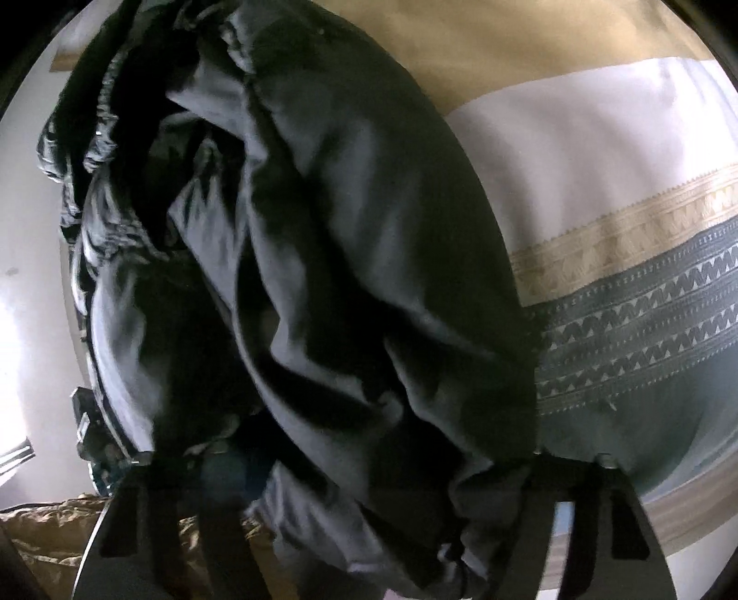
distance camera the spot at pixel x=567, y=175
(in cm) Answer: Approximately 6.7 cm
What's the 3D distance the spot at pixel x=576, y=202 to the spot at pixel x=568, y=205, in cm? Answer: Approximately 0.3 cm
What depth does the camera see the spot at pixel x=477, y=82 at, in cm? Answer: Approximately 6.7 cm
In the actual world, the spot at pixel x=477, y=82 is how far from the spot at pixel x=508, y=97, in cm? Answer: Approximately 1.2 cm
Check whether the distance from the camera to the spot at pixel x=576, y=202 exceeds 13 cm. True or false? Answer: False
